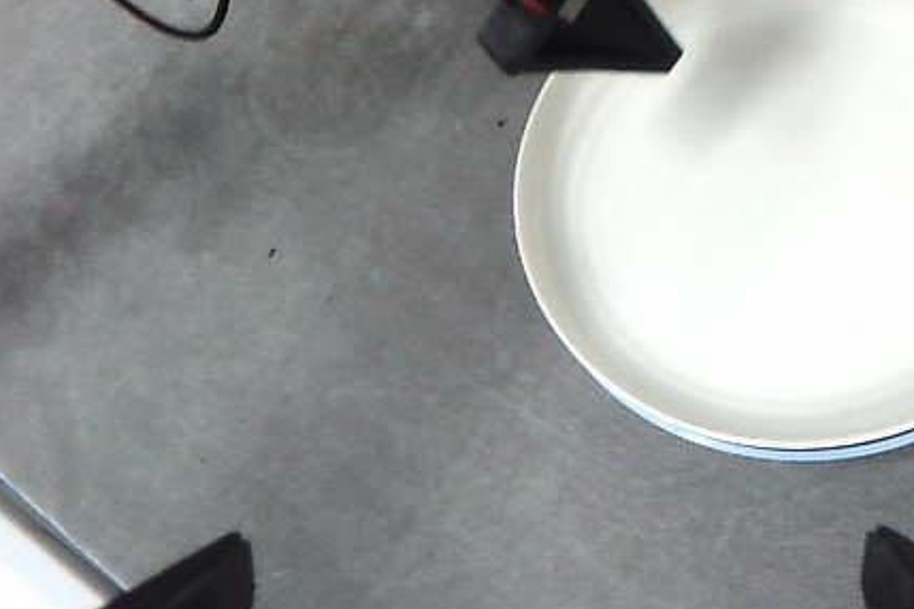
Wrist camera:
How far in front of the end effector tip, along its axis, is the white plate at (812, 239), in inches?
9.8
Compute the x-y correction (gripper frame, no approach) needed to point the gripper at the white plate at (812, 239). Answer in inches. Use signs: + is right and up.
3.8, -1.1
